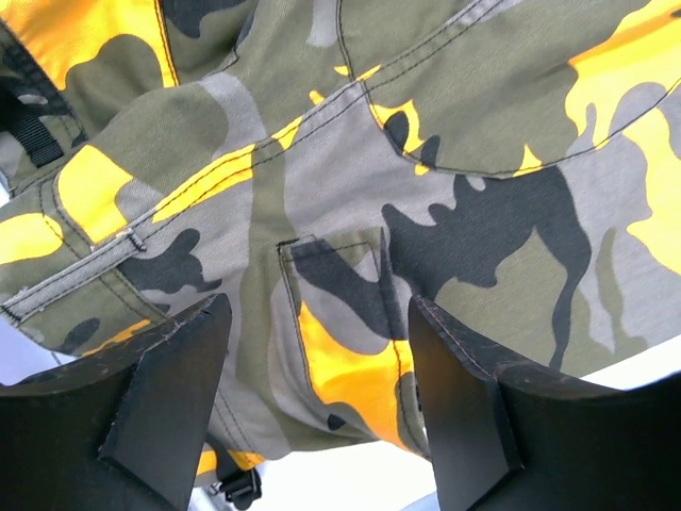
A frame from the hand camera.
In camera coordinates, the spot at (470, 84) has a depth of 0.186 metres.
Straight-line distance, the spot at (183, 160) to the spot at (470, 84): 0.129 metres.
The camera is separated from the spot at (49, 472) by 0.062 metres.
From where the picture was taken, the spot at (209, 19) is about 0.180 metres away.
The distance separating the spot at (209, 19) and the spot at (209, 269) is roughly 0.109 metres.
